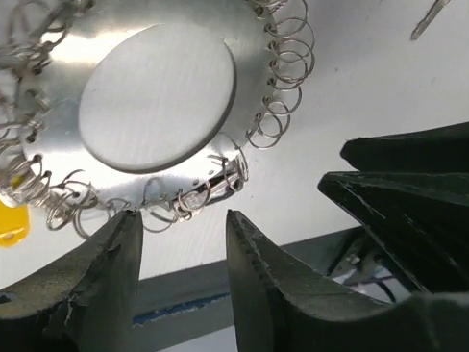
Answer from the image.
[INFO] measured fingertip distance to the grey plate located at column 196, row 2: 8.8 centimeters
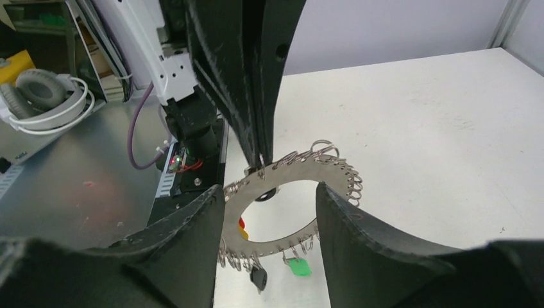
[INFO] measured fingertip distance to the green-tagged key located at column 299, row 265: 26.1 centimeters
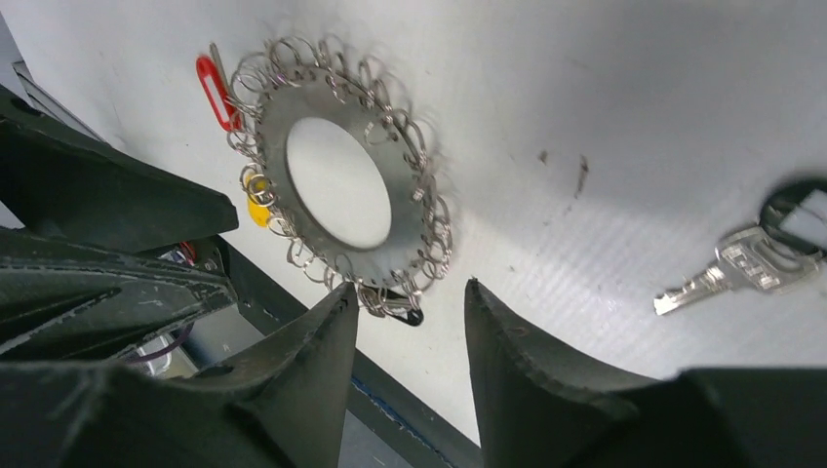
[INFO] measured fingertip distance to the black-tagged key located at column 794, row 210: 12.0 centimeters
